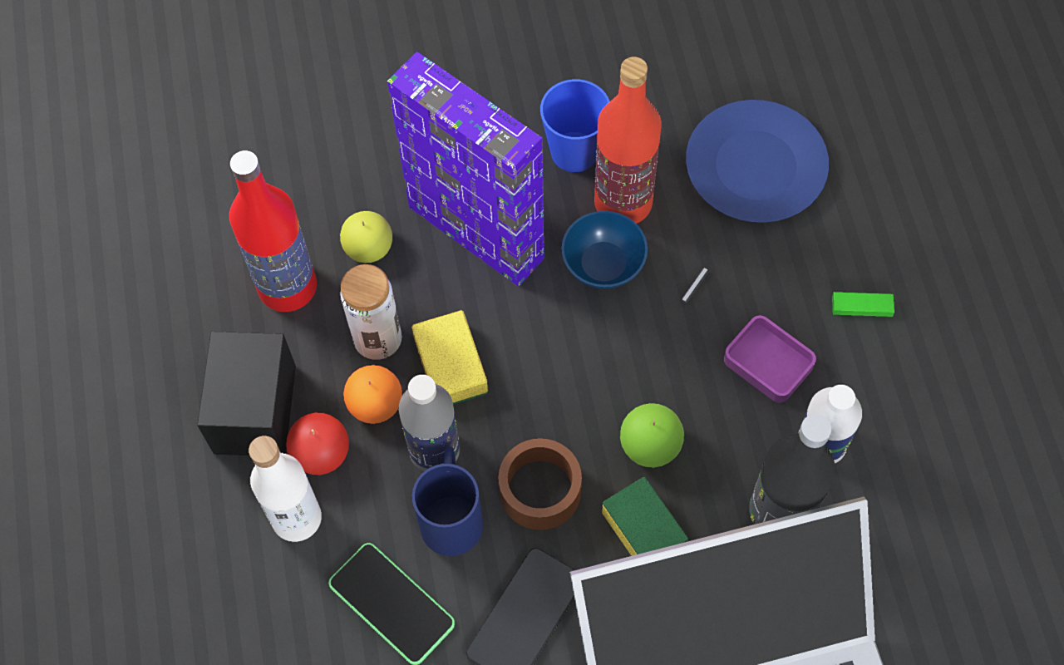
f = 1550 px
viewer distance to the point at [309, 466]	1.82 metres
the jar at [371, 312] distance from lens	1.81 metres
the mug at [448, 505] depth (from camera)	1.84 metres
